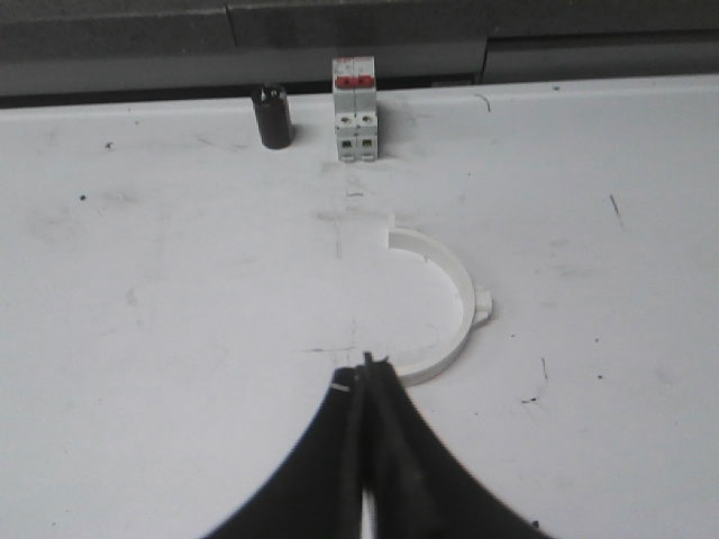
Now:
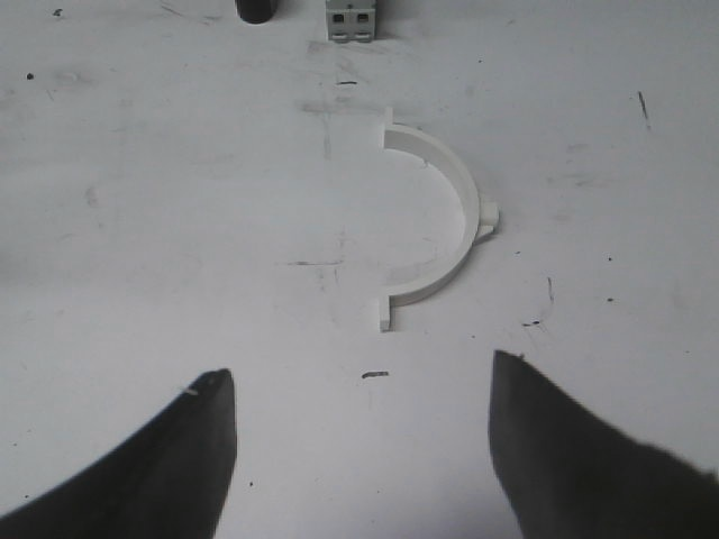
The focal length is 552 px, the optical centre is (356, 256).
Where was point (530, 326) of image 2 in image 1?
[528, 402]
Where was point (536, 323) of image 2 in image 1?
[533, 400]
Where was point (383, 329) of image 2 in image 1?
hidden
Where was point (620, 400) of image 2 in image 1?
[617, 471]
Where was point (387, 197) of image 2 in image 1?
[392, 289]
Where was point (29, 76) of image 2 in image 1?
[82, 198]
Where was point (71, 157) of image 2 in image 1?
[115, 264]
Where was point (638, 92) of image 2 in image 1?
[610, 195]
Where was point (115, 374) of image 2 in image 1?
[146, 456]
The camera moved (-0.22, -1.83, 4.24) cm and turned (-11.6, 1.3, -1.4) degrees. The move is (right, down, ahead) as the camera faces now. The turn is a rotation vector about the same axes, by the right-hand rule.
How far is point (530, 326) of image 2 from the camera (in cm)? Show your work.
Match in image 1: (528, 402)
Lens distortion: small
With the camera's turn undone = (528, 402) rotated by (11.6, -1.3, 1.4) degrees = (507, 290)
Parallax in y = 290 - 326 = -36 px
Pixels from centre = 290 - 256 = 34 px
Depth = (focal length * move down - pixels from centre * move ahead) / parallax = (552 * (-1.83) - 34 * 4.24) / (-36) = (-1010.16 - 144.16) / (-36) = -1154.32 / (-36) = 32.1 cm
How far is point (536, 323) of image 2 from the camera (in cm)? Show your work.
Match in image 1: (533, 400)
Lens distortion: small
With the camera's turn undone = (533, 400) rotated by (11.6, -1.3, 1.4) degrees = (512, 288)
Parallax in y = 288 - 323 = -35 px
Pixels from centre = 288 - 256 = 32 px
Depth = (focal length * move down - pixels from centre * move ahead) / parallax = (552 * (-1.83) - 32 * 4.24) / (-35) = (-1010.16 - 135.68) / (-35) = -1145.84 / (-35) = 32.7 cm
